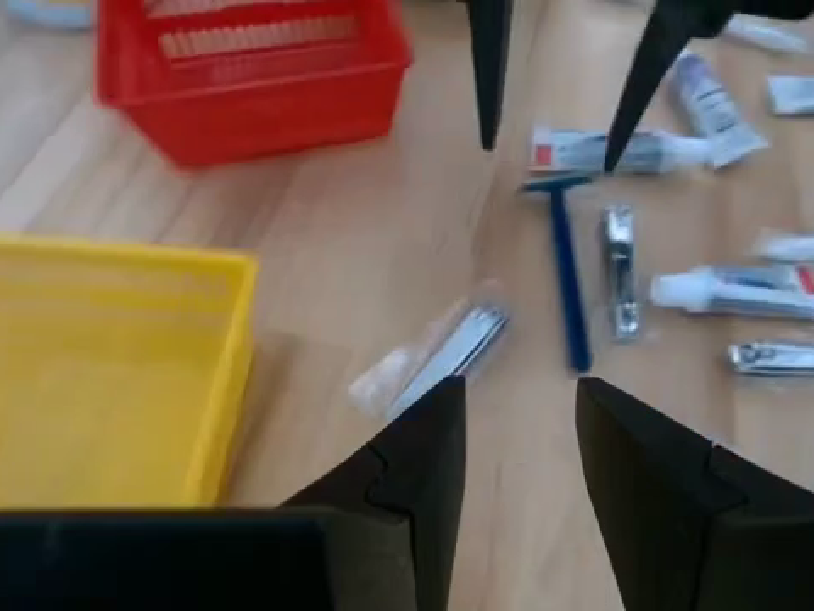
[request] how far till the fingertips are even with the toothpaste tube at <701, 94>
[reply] 10.9 inches
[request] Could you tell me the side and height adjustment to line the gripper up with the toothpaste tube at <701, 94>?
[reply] 5.2 inches to the right, then 2.6 inches up
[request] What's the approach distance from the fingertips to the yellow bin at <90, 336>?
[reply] 5.2 inches
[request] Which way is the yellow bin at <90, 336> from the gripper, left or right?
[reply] left
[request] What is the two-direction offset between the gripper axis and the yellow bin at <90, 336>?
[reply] 7.3 inches to the left, then 1.6 inches down
